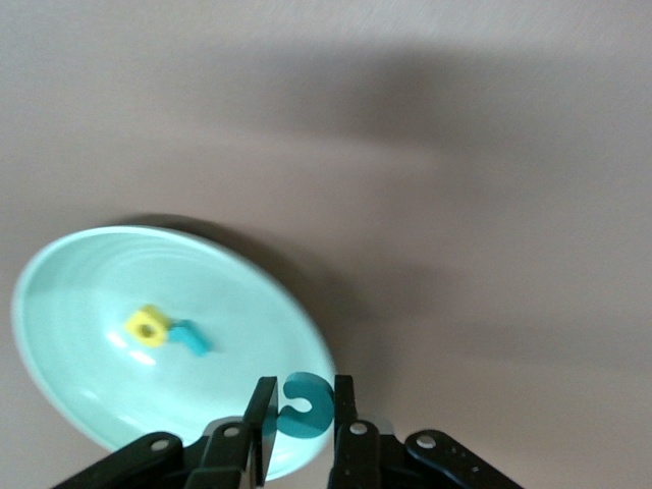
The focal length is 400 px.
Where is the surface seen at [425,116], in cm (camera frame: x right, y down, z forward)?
(4.2, -5.8, 17.1)

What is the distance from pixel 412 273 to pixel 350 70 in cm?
10.3

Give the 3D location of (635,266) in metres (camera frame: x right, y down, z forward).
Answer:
(0.145, 0.008, 0.186)

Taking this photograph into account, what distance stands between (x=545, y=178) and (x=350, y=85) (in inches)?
3.77

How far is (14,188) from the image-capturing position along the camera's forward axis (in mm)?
224

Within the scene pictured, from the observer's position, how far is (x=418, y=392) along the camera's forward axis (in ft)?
0.800

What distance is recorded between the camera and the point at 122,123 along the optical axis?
19.5 centimetres

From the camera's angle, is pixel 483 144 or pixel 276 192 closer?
pixel 483 144

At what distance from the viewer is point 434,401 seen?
245mm

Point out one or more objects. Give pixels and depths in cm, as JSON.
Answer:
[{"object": "green plate", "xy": [61, 356], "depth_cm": 25.5}]

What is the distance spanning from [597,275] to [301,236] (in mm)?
148

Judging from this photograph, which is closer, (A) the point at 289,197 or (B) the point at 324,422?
(B) the point at 324,422

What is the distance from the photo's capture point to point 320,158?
0.614 ft

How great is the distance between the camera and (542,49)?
0.502 ft

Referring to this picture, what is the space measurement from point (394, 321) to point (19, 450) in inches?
14.53

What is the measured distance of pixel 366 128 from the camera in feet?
0.583

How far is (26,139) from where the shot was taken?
0.208m

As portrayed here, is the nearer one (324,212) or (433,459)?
(433,459)
